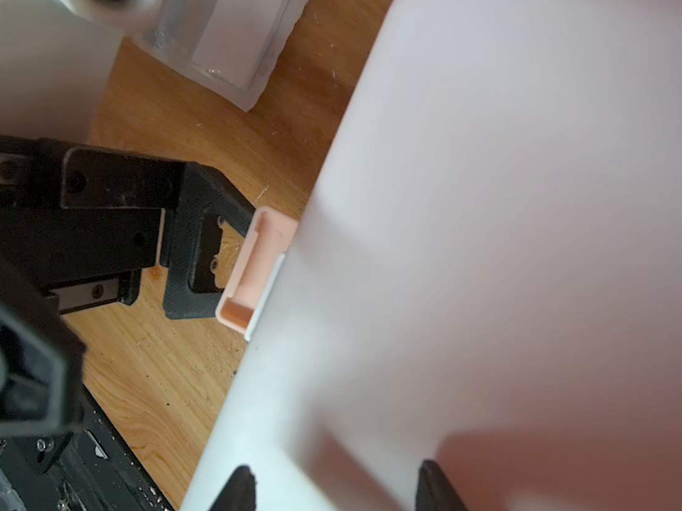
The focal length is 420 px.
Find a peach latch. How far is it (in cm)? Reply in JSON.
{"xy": [255, 267], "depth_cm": 14.7}
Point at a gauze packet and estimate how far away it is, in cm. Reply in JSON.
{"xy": [234, 25], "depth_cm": 30.1}
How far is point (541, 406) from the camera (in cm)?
9.1
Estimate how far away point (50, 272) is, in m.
0.143
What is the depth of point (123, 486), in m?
0.330
